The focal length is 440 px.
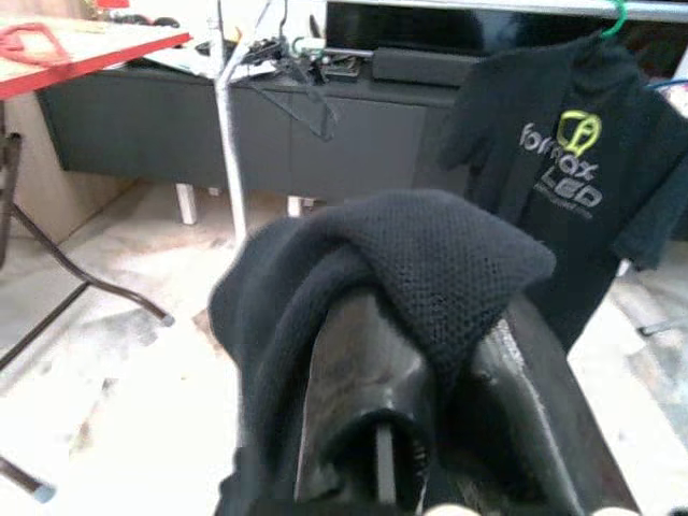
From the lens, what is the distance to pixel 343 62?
1.367 m

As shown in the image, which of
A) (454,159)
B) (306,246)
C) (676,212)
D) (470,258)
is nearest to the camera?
(470,258)

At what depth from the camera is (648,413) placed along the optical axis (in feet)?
3.339

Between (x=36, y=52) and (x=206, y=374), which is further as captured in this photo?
(x=206, y=374)

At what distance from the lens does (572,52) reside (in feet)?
2.096

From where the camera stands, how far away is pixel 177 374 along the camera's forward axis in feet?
3.371

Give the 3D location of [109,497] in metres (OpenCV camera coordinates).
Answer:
(-0.435, 0.449, 0.795)

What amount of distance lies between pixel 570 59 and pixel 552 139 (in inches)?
4.67

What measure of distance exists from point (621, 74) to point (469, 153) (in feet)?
0.912

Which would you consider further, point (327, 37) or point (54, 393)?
point (327, 37)

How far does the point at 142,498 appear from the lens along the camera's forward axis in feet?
2.615

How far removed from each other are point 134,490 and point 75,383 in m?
0.325

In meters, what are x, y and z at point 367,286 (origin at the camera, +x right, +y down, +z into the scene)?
(0.003, 0.005, 0.065)

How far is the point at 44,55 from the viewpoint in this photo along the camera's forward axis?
65.3 cm

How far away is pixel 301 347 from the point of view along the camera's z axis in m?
0.077

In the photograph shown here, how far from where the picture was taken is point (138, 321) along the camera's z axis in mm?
1165

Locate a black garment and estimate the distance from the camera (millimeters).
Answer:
(376, 264), 64 millimeters

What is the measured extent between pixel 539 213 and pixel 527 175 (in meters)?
0.070
